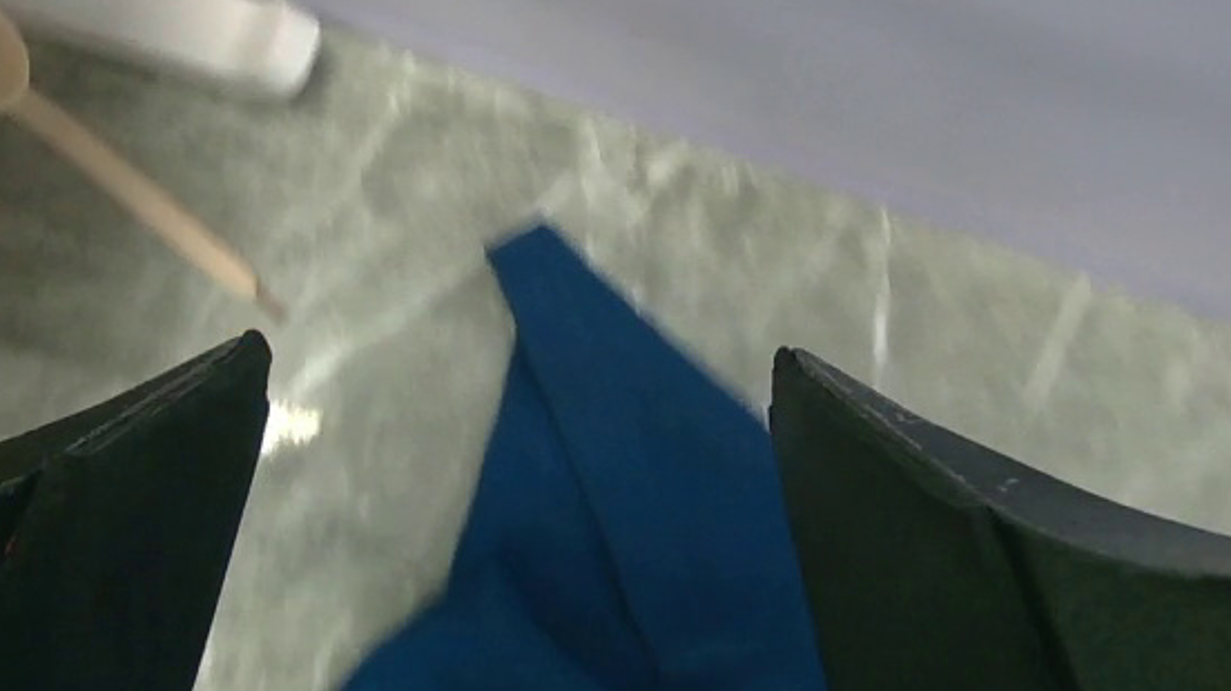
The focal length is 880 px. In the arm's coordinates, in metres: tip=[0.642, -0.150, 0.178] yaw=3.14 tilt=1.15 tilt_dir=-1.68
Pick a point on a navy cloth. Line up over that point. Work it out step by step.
Navy cloth: pixel (616, 636)
Going straight down, the gripper lands at: (433, 425)
Offset right in the picture ≈ 0.062 m
Offset up in the picture ≈ -0.067 m
Picture right, in the arm's axes = (cos(yaw), sin(yaw)) = (cos(3.14), sin(3.14)) = (-1.000, 0.002)
Picture up, in the arm's axes = (-sin(yaw), cos(yaw)) = (-0.002, -1.000)
Move = offset right * picture right + offset up * picture up = 0.062 * (-1.000, 0.002) + (-0.067) * (-0.002, -1.000) = (-0.062, 0.067) m
Goal = tip + move = (0.642, -0.150) + (-0.062, 0.067) = (0.580, -0.083) m
Length of the move = sqrt((-0.062)^2 + 0.067^2) = 0.091 m
Lined up before the move (within 0.02 m)? 0.091 >= 0.02, so no
